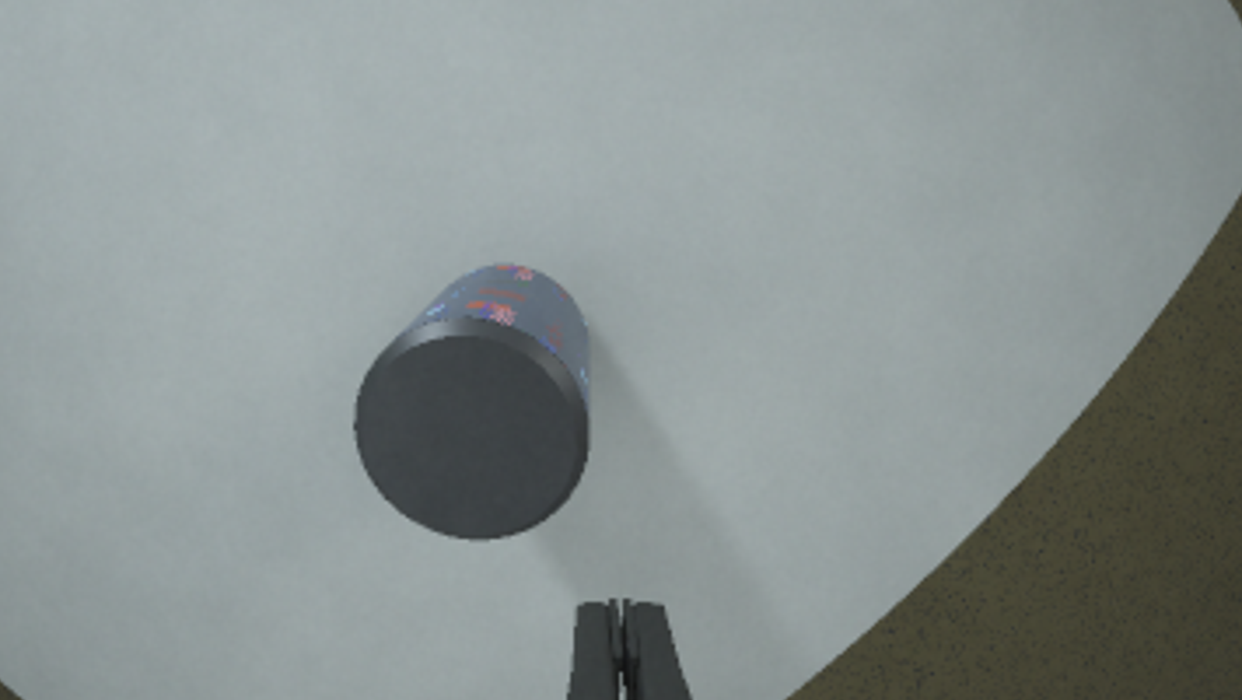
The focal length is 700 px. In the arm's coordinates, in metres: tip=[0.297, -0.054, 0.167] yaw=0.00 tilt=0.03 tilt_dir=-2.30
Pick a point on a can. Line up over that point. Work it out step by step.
Can: pixel (481, 407)
Spot straight below the gripper: (600, 338)
Error right in the image ≈ -0.037 m
Error up in the image ≈ 0.008 m, after correcting for the viewing angle (in raw pixels, the point is below the landing spot)
Image right, in the arm's axes = (cos(yaw), sin(yaw)) = (cos(0.00), sin(0.00)) = (1.000, 0.000)
Image up, in the arm's axes = (-sin(yaw), cos(yaw)) = (0.000, 1.000)
Move = error right × image right + error up × image up = -0.037 × (1.000, 0.000) + 0.008 × (0.000, 1.000) = (-0.037, 0.008) m
New position = tip + move = (0.297, -0.054) + (-0.037, 0.008) = (0.260, -0.046) m
Length of the move = √((-0.037)² + 0.008²) = 0.038 m
Lined up before moving (within 0.02 m)? 0.038 ≥ 0.02, so no
